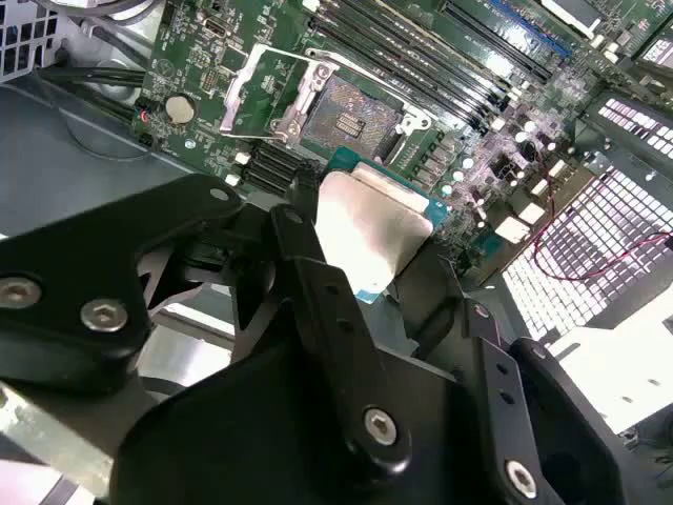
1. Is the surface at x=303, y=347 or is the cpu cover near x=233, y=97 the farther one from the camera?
The cpu cover near x=233, y=97 sits farther back.
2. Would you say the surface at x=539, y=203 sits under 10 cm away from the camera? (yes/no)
No.
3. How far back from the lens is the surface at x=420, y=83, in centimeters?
About 28.9 cm.
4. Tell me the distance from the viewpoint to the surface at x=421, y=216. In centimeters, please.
Looks like 14.4 cm.
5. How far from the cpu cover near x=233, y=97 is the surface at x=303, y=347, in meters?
That's roughly 0.211 m.
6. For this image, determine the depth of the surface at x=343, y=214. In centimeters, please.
Close to 14.3 cm.
